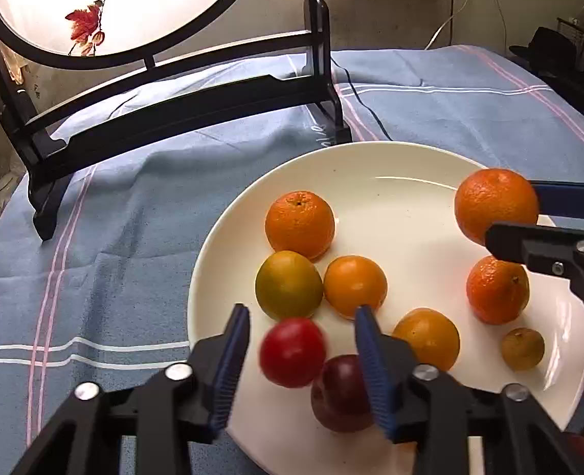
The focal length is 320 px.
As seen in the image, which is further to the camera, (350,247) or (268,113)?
(268,113)

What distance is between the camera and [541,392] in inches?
4.80

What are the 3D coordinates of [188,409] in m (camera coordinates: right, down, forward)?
(-0.026, 0.043, 0.068)

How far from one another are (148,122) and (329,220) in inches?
9.04

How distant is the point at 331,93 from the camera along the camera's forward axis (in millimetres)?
284

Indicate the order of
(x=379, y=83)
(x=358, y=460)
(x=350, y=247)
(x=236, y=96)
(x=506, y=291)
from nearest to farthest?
(x=358, y=460) < (x=506, y=291) < (x=350, y=247) < (x=236, y=96) < (x=379, y=83)

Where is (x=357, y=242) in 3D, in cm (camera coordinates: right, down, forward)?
(4.6, 0.3, 21.8)

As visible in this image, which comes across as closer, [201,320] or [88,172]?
[201,320]

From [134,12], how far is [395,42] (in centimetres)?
95.6

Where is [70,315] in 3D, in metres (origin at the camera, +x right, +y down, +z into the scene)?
(-0.175, 0.062, 0.198)

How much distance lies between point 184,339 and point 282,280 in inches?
3.23

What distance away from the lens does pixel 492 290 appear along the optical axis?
150 mm

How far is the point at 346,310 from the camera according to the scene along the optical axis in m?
0.165

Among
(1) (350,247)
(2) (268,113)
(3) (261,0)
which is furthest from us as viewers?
(3) (261,0)

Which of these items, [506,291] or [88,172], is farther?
[88,172]

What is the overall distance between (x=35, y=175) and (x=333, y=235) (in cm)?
33.2

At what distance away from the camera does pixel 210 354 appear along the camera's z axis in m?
0.088

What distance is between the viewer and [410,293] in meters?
0.189

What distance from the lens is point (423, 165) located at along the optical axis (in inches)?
9.37

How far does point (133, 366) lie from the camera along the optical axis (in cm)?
17.6

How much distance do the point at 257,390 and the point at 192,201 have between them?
18.2 cm

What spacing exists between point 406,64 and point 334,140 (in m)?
0.284

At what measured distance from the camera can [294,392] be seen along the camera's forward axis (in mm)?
155
